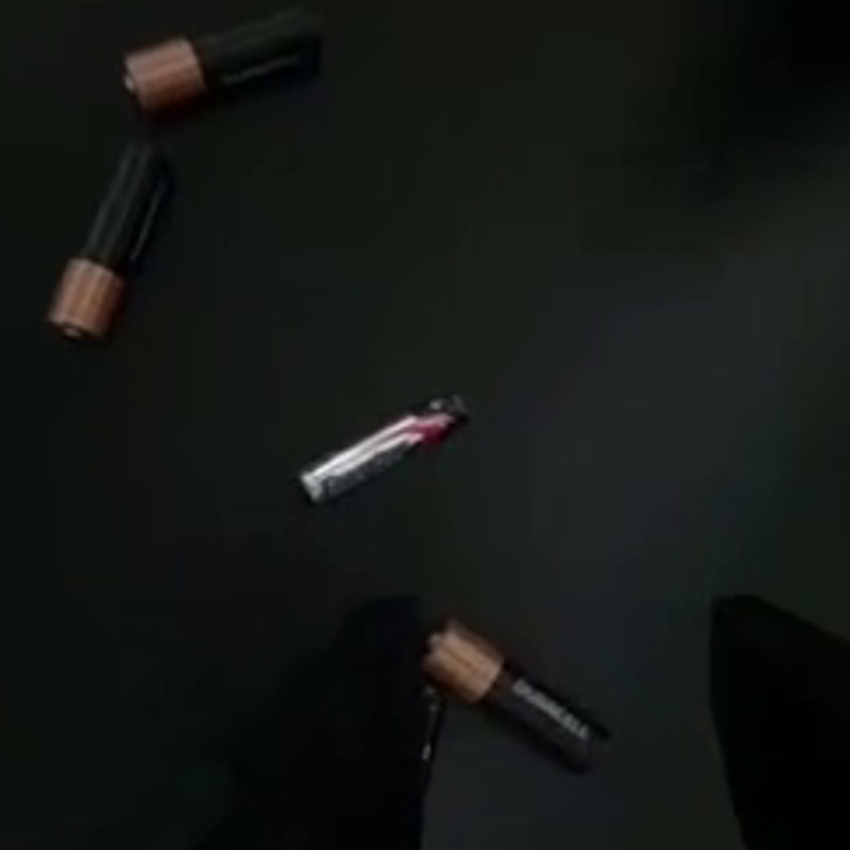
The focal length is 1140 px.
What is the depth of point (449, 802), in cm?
27.7
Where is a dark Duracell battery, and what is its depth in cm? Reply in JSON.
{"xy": [131, 208], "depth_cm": 27.1}
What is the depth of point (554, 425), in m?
0.294
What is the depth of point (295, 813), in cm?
6.5
